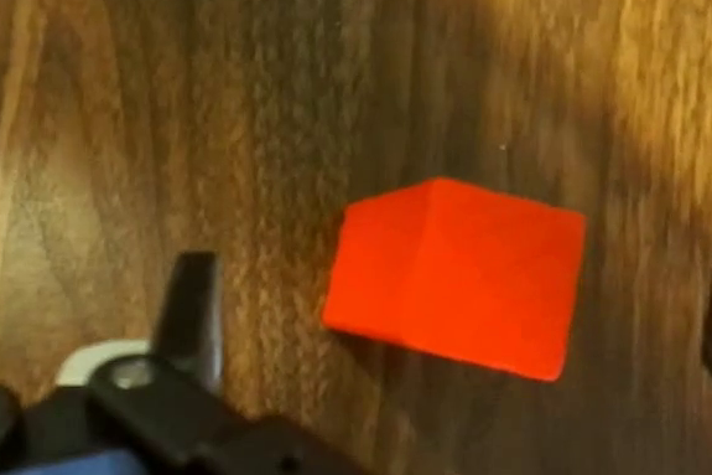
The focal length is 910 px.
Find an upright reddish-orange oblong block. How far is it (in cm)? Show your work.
Pixel: (457, 279)
Endpoints: (436, 356), (479, 186)
Apparent size = sqrt((479 - 436)^2 + (356 - 186)^2) = 175 px
Actual size ≈ 3.0 cm
Depth = focal length * actual size / apparent size = 910 * 3.0 / 175 = 15.6 cm
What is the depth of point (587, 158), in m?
0.229
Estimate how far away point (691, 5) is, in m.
0.239
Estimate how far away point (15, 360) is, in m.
0.196
